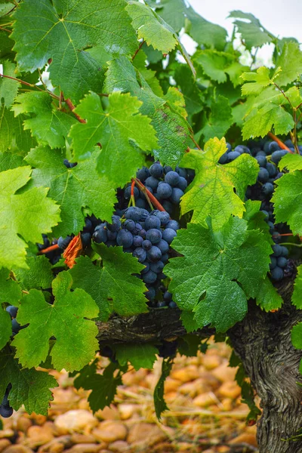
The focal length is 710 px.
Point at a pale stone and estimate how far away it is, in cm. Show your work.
Pixel: (75, 421)
Edge pixels: (54, 423), (97, 420)
Apparent span = sqrt((97 - 54)^2 + (423 - 420)^2) = 43 px
True span: about 9.3 cm
Depth = focal length * true span / apparent span = 710 * 9.3 / 43 = 153.6 cm
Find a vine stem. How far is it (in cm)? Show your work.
Pixel: (149, 195)
Edge pixels: (134, 177), (164, 211)
Apparent span = sqrt((164 - 134)^2 + (211 - 177)^2) = 45 px
True span: about 5.5 cm
Depth = focal length * true span / apparent span = 710 * 5.5 / 45 = 86.8 cm
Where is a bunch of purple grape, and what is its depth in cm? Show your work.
Pixel: (143, 226)
Edge pixels: (149, 304), (158, 164)
Apparent span = sqrt((158 - 149)^2 + (304 - 164)^2) = 140 px
True span: about 16.4 cm
Depth = focal length * true span / apparent span = 710 * 16.4 / 140 = 83.2 cm
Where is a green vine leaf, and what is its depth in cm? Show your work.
Pixel: (218, 271)
Edge pixels: (194, 318), (244, 221)
Apparent span = sqrt((244 - 194)^2 + (318 - 221)^2) = 109 px
True span: about 12.4 cm
Depth = focal length * true span / apparent span = 710 * 12.4 / 109 = 80.8 cm
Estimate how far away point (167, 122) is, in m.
0.788
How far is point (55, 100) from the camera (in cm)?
83.6
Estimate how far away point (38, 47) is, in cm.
76.3
